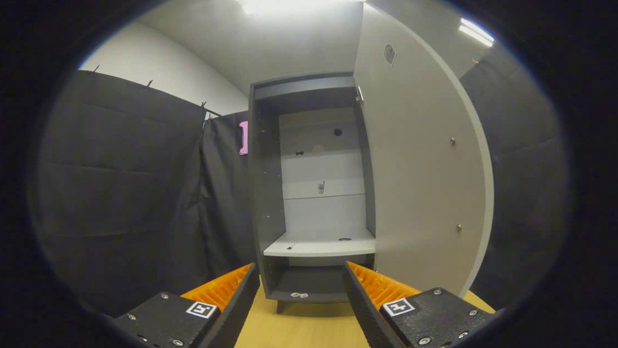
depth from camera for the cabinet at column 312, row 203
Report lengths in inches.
28.7 in.
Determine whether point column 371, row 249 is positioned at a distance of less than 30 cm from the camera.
Nope.
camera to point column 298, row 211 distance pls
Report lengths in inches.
28.8 in.
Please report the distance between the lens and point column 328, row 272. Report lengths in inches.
23.8 in.
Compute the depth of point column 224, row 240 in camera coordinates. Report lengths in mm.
933 mm.
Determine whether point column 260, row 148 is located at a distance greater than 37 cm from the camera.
Yep.
